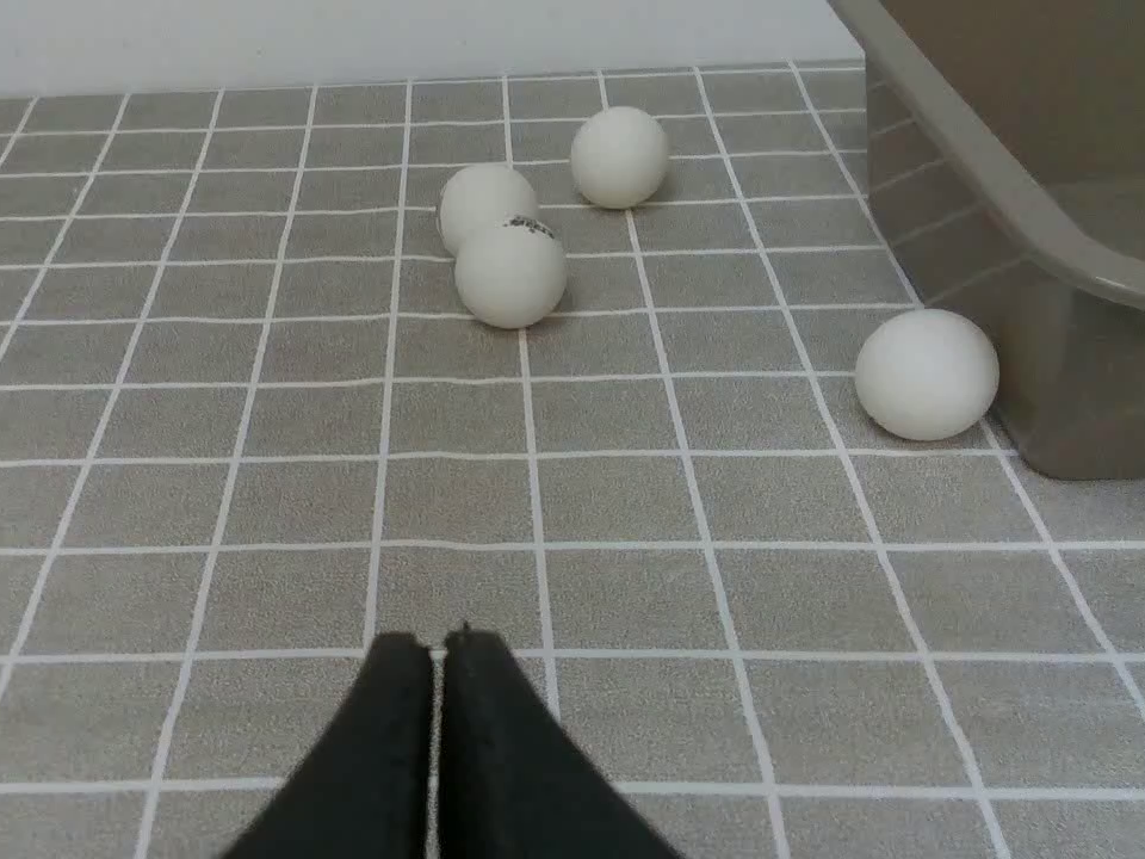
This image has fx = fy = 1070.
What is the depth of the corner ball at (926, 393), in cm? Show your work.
Real size ≈ 4.2 cm
Edge pixels: (926, 308), (926, 442)
Size in the image = 442 - 308 = 134 px
Depth = focal length × real size / size in the image = 1070 × 4.2 / 134 = 33.5 cm
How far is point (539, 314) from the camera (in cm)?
39.5
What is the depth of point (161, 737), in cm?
27.1
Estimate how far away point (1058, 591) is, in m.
0.306
